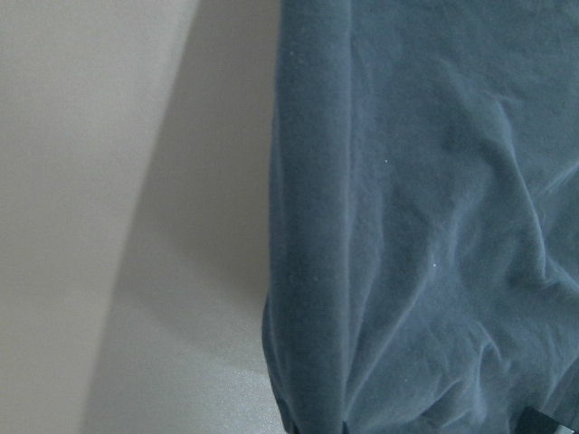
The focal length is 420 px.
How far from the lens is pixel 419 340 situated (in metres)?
0.240

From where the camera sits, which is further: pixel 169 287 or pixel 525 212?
pixel 525 212

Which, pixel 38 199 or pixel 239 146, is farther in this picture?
pixel 239 146

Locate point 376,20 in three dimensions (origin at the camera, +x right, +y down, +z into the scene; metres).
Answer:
(0.046, -0.106, 0.223)

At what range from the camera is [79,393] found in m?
0.196

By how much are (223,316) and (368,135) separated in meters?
0.122

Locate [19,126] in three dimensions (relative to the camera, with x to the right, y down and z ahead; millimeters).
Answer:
(-114, -40, 177)

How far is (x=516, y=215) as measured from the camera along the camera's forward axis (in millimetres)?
263

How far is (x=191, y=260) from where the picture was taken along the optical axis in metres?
0.209

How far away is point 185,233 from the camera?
206mm

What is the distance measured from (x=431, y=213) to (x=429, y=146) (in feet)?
0.126

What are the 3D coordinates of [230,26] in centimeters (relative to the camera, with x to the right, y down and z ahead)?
(-2.9, -9.4, 20.4)

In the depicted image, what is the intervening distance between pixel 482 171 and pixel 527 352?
0.431ft

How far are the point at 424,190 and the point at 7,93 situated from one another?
20.6 centimetres

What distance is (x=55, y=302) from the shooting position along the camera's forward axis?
18.8cm

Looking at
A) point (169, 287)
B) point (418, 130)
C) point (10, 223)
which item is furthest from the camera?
point (418, 130)

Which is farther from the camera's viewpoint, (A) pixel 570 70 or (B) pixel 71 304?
(A) pixel 570 70

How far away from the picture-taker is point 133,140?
19.5cm

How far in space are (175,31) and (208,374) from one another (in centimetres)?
17.1

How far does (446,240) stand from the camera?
0.795ft

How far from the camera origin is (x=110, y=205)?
0.634 ft

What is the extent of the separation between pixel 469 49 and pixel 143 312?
0.234 meters

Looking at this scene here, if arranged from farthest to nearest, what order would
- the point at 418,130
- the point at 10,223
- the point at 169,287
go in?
1. the point at 418,130
2. the point at 169,287
3. the point at 10,223
